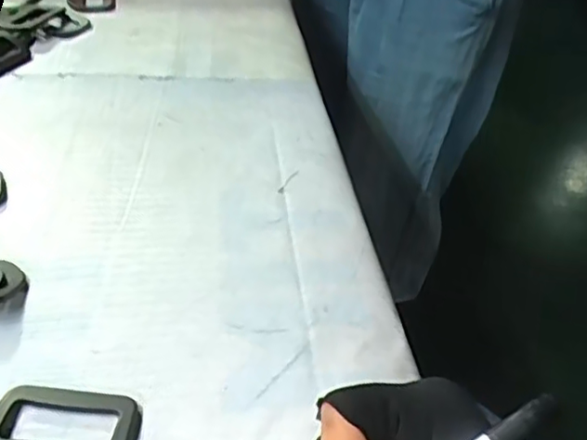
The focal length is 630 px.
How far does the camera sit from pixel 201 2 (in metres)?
0.627

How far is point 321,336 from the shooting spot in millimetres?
331

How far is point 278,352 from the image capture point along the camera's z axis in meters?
0.324

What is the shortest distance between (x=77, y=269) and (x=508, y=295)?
163.3cm

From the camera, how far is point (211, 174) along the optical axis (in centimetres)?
41.9

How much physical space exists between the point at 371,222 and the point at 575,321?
966 mm

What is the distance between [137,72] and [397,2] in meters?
0.343

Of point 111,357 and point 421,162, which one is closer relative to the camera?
point 111,357

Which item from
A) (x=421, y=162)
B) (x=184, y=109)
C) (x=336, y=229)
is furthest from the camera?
(x=421, y=162)

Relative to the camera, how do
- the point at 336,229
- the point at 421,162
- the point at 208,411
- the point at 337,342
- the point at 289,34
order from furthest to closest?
the point at 421,162 > the point at 289,34 > the point at 336,229 > the point at 337,342 > the point at 208,411

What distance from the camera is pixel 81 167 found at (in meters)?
0.424

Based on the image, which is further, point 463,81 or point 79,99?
point 463,81

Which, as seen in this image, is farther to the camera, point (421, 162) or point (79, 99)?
point (421, 162)

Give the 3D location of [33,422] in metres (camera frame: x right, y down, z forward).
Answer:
(-0.114, 0.089, 0.290)

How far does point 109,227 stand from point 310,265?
0.405 feet

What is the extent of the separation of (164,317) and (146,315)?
0.011 metres

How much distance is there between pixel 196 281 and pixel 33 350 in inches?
3.37

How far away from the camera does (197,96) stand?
486mm

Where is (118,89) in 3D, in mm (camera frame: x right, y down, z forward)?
(-136, -102, 492)

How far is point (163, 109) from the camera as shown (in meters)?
0.474

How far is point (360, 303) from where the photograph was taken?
1.146 ft

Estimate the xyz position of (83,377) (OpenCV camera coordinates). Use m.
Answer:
(-0.099, 0.074, 0.308)

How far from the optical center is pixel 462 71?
0.818 metres
